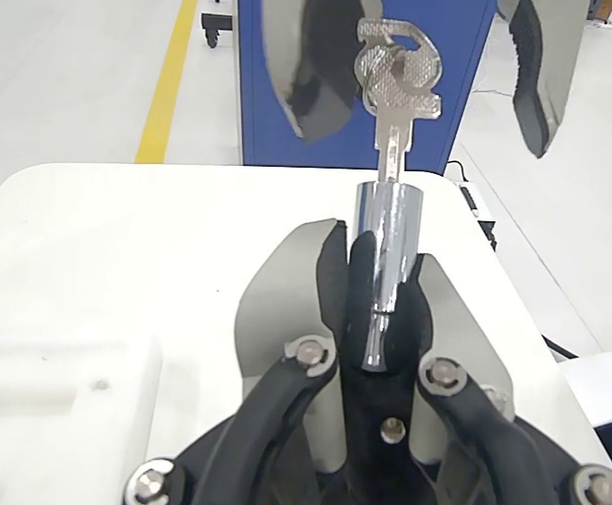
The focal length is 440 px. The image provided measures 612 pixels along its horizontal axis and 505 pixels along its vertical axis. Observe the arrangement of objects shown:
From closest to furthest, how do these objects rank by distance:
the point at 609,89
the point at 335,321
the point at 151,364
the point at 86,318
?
the point at 335,321 → the point at 151,364 → the point at 86,318 → the point at 609,89

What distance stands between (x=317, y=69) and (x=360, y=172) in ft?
1.804

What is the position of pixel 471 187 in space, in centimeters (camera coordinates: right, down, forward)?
(72.3, -28.9, 182.7)

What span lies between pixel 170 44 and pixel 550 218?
7.238 feet

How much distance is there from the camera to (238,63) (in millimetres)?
1087

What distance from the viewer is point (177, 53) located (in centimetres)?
247.9

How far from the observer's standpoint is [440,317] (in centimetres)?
9.5

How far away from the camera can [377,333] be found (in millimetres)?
105

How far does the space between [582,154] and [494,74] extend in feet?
3.307

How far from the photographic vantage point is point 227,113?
203.1 cm

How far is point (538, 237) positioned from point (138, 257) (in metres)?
1.596

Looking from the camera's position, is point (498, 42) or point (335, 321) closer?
point (335, 321)

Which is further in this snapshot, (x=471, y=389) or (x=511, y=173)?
(x=511, y=173)

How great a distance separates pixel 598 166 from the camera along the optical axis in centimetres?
209.1

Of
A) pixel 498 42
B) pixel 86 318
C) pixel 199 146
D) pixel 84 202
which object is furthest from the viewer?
pixel 498 42

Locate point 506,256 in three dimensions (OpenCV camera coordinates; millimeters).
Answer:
(754, 12, 1551)

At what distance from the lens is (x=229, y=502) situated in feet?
0.219

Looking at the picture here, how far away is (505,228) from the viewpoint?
1.667 metres

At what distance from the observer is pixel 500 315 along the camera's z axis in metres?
0.458

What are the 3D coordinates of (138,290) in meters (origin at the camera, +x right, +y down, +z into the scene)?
(-0.167, 0.039, 0.464)

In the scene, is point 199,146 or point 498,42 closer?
point 199,146

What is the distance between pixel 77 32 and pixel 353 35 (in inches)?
118.04

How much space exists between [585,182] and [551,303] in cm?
95.5
